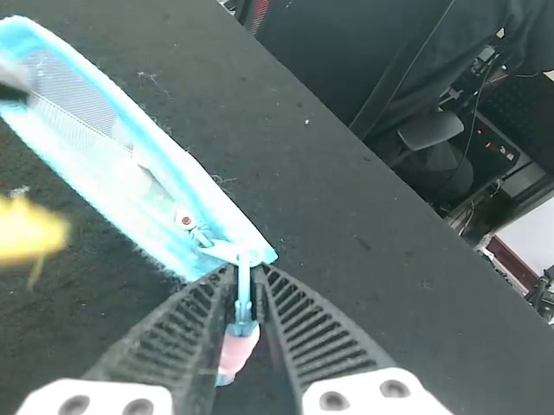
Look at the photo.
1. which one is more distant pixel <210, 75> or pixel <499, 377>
Pixel <210, 75>
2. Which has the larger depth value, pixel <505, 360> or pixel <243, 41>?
Pixel <243, 41>
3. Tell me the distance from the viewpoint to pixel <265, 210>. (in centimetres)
Around 34.9 centimeters
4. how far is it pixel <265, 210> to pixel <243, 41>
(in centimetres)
Around 24.7 centimeters
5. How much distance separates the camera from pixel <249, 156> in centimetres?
Around 37.8 centimeters
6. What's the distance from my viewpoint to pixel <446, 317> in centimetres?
Around 36.5 centimeters
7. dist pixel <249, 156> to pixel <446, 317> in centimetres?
Around 23.7 centimeters
